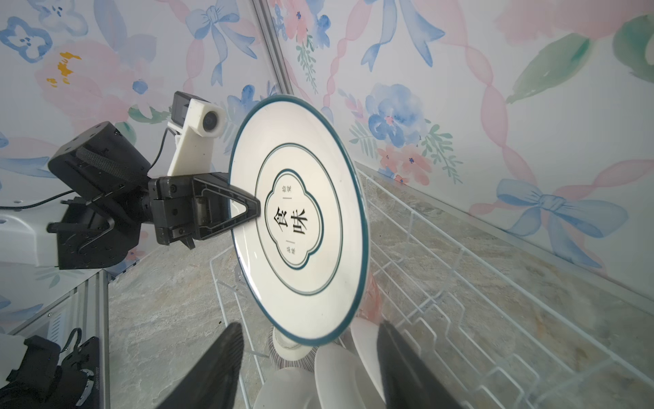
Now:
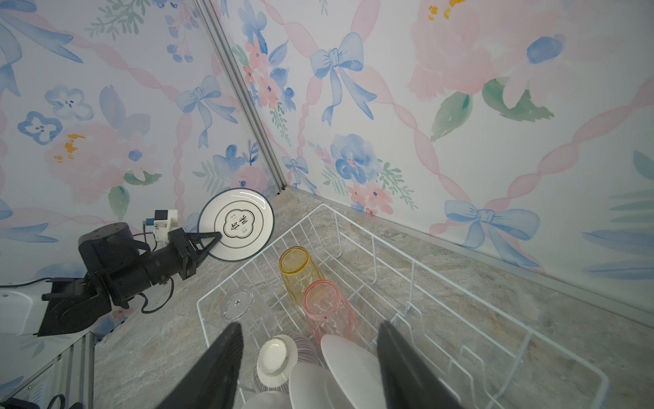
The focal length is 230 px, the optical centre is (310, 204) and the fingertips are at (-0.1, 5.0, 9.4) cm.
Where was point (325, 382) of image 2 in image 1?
[353, 370]
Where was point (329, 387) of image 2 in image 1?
[357, 376]
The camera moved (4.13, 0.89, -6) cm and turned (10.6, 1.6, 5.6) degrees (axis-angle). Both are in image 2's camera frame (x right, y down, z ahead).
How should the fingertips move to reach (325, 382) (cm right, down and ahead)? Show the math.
Same point in image 1: (353, 370)
Lens distortion: small
With the camera's turn undone = (353, 370) rotated by (-10.6, -1.6, -5.6) degrees = (374, 438)
Disparity in y = 438 − 382 = 56 px
Pixels from centre = 438 − 204 = 234 px
Depth = (focal length × move down − pixels from centre × move ahead) ÷ disparity = (230 × 0.89 − 234 × (-6)) ÷ 56 = (204.7 − (-1404)) ÷ 56 = 1608.7 ÷ 56 = 28.7 cm
Right of the camera ≈ 2.1 cm
Down from the camera ≈ 20.9 cm
Offset = (right, down, depth) − fingertips = (2.1, 20.9, 28.7) − (-0.1, 5.0, 9.4) = (2.2, 15.9, 19.3) cm
Is that point where the fingertips would close? no
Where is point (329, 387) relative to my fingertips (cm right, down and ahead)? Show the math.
Same point in image 1: (357, 376)
Lens distortion: small
With the camera's turn undone = (357, 376) rotated by (-10.6, -1.6, -5.6) degrees = (380, 446)
Disparity in y = 446 − 387 = 59 px
Pixels from centre = 446 − 204 = 242 px
Depth = (focal length × move down − pixels from centre × move ahead) ÷ disparity = (230 × 0.89 − 242 × (-6)) ÷ 59 = (204.7 − (-1452)) ÷ 59 = 1656.7 ÷ 59 = 28.1 cm
Right of the camera ≈ 2.5 cm
Down from the camera ≈ 21.0 cm
Offset = (right, down, depth) − fingertips = (2.5, 21.0, 28.1) − (-0.1, 5.0, 9.4) = (2.6, 16.0, 18.7) cm
Is that point where the fingertips would close? no
